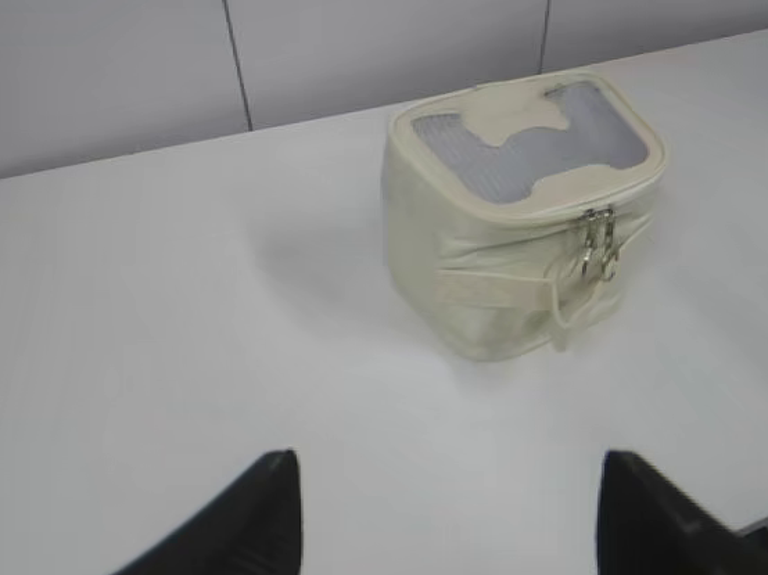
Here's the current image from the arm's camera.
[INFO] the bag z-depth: 0.430 metres
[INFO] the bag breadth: 0.194 metres
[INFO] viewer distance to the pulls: 0.444 metres
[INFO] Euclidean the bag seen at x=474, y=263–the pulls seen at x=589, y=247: 0.078 metres
